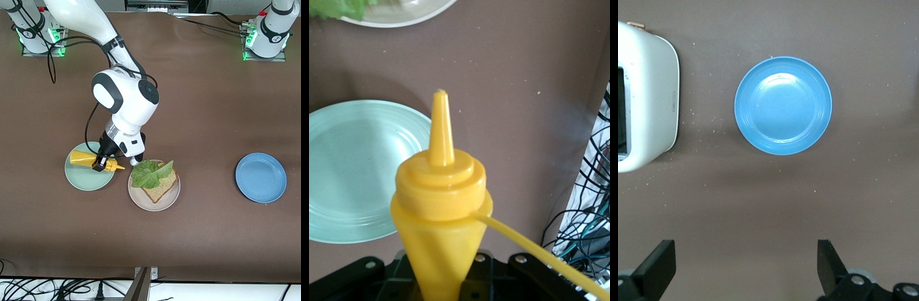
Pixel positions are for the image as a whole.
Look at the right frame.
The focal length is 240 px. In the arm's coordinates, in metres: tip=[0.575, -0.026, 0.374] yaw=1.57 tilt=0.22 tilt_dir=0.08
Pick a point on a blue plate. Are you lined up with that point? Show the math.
Blue plate: pixel (783, 105)
Where the gripper would land: (754, 129)
Error right in the image ≈ 0.062 m
Error up in the image ≈ 0.050 m
Image right, in the arm's axes = (cos(yaw), sin(yaw)) = (cos(1.57), sin(1.57)) = (0.001, 1.000)
Image up, in the arm's axes = (-sin(yaw), cos(yaw)) = (-1.000, 0.001)
Move = error right * image right + error up * image up = 0.062 * (0.001, 1.000) + 0.050 * (-1.000, 0.001) = (-0.050, 0.062) m
New position = tip + move = (0.575, -0.026) + (-0.050, 0.062) = (0.525, 0.036) m
Distance to move = sqrt((-0.050)^2 + 0.062^2) = 0.080 m
Lined up (within 0.02 m)? 0.080 >= 0.02, so no
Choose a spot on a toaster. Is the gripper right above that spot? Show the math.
Toaster: pixel (648, 94)
Where the gripper would land: (754, 129)
Error right in the image ≈ -0.152 m
Error up in the image ≈ 0.087 m
Image right, in the arm's axes = (cos(yaw), sin(yaw)) = (cos(1.57), sin(1.57)) = (0.001, 1.000)
Image up, in the arm's axes = (-sin(yaw), cos(yaw)) = (-1.000, 0.001)
Move = error right * image right + error up * image up = -0.152 * (0.001, 1.000) + 0.087 * (-1.000, 0.001) = (-0.087, -0.152) m
New position = tip + move = (0.575, -0.026) + (-0.087, -0.152) = (0.488, -0.178) m
Distance to move = sqrt((-0.087)^2 + (-0.152)^2) = 0.175 m
Lined up (within 0.02 m)? 0.175 >= 0.02, so no
